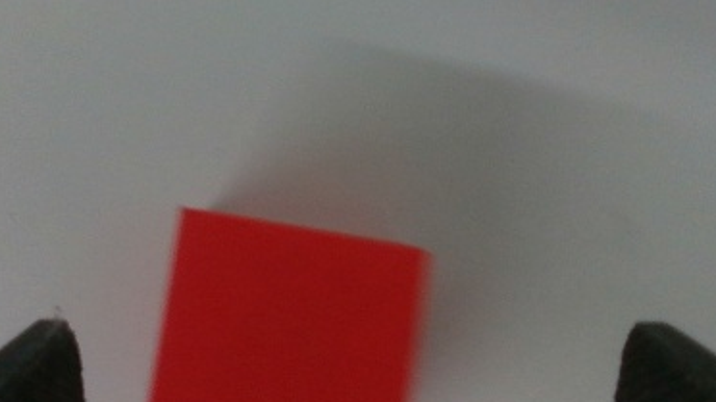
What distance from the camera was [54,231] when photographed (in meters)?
0.21

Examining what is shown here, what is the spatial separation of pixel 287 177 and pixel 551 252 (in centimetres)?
6.8

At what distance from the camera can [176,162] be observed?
0.21 metres

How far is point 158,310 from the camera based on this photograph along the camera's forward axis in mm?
212

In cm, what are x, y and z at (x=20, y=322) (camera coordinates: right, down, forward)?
(-8.3, 3.0, 20.9)

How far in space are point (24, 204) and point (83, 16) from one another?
50 mm

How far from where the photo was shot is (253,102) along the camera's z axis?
21.7cm

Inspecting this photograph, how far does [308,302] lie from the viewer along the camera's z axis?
16.3cm

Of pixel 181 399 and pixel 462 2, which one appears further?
pixel 462 2

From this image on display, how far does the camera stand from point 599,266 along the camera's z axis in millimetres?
223

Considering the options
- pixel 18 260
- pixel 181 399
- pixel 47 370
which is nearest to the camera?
pixel 47 370

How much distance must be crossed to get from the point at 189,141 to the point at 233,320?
0.07 m

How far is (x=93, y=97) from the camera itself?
0.21 meters

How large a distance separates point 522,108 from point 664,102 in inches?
1.42

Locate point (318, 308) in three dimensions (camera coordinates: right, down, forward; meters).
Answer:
(-0.007, 0.020, 0.163)

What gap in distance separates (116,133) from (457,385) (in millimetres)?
105

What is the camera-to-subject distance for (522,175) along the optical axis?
8.75 inches

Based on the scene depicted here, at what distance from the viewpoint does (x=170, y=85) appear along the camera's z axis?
21.5 cm

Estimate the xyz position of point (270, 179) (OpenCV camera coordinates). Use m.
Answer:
(-0.022, -0.005, 0.216)

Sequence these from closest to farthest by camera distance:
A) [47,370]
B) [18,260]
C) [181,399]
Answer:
[47,370], [181,399], [18,260]

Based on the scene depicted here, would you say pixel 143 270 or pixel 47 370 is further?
pixel 143 270

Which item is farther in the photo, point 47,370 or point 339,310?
point 339,310

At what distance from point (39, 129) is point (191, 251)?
74 mm
